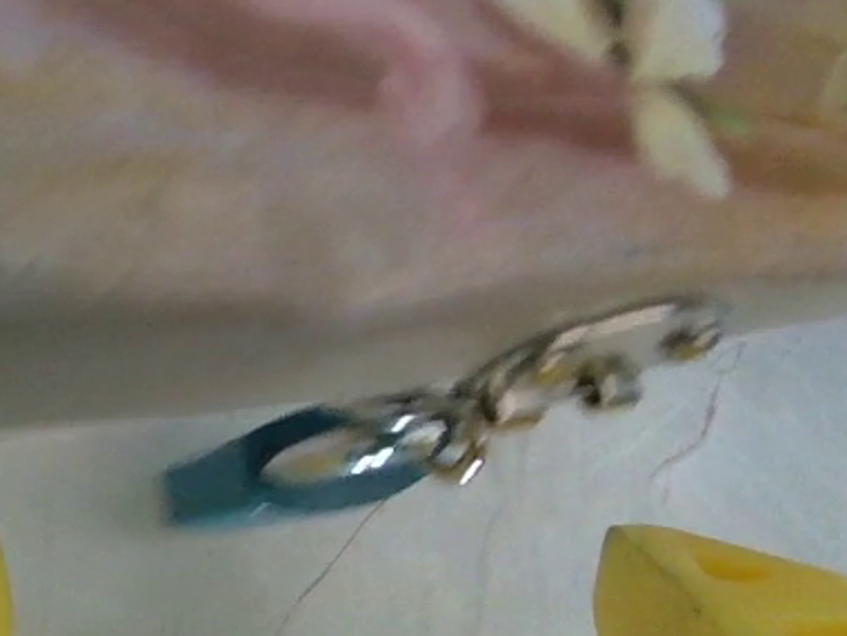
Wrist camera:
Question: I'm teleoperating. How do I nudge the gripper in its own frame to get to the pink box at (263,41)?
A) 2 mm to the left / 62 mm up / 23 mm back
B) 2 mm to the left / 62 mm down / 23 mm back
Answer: A

